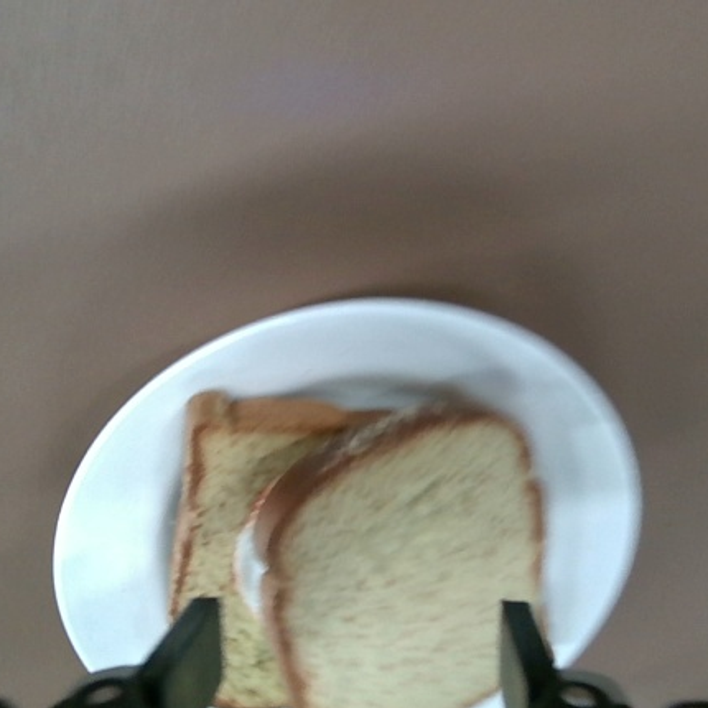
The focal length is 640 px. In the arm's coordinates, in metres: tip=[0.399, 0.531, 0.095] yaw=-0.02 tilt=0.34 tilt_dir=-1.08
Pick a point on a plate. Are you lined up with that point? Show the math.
Plate: at (140, 476)
Going straight down, the gripper lands at: (349, 536)
Gap right in the picture ≈ -0.068 m
Gap up in the picture ≈ 0.008 m
Picture right, in the arm's axes = (cos(yaw), sin(yaw)) = (cos(-0.02), sin(-0.02)) = (1.000, -0.020)
Picture up, in the arm's axes = (-sin(yaw), cos(yaw)) = (0.020, 1.000)
Move = gap right · picture right + gap up · picture up = -0.068 · (1.000, -0.020) + 0.008 · (0.020, 1.000) = (-0.068, 0.009) m
Target = tip + move = (0.399, 0.531) + (-0.068, 0.009) = (0.331, 0.540) m
Distance to move = √((-0.068)² + 0.009²) = 0.069 m
Lined up (within 0.02 m)? 0.069 ≥ 0.02, so no
